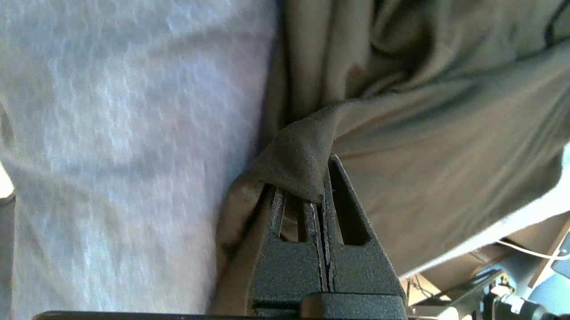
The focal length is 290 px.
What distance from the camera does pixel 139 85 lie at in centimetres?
11.8

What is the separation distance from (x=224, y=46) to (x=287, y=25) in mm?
29

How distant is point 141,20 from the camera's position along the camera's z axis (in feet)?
0.363

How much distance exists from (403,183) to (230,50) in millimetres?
155

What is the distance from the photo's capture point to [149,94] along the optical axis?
0.395 ft

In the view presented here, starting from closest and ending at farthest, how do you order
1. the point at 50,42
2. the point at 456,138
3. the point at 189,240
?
the point at 50,42 < the point at 189,240 < the point at 456,138

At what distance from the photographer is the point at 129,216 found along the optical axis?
0.134m

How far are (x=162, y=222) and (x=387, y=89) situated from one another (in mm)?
137

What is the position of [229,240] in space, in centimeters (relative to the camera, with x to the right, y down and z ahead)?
(-2.9, 4.0, 15.3)

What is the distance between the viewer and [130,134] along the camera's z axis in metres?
0.123

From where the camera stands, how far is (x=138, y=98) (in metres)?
0.120

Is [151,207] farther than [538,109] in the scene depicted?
No

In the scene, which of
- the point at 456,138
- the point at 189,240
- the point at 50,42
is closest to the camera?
the point at 50,42

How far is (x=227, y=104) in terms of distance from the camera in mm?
134

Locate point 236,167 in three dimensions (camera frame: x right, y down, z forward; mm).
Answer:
(-24, 2, 145)

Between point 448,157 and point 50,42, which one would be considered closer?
point 50,42

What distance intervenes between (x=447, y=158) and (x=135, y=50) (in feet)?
0.708

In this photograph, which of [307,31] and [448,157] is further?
[448,157]

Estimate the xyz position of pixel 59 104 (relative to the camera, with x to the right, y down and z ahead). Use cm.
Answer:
(-8.9, -2.4, 11.4)

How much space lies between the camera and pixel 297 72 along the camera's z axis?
134 millimetres

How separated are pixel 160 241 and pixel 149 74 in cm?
8.0

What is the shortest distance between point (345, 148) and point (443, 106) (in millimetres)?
77

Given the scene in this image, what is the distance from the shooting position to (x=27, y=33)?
106mm
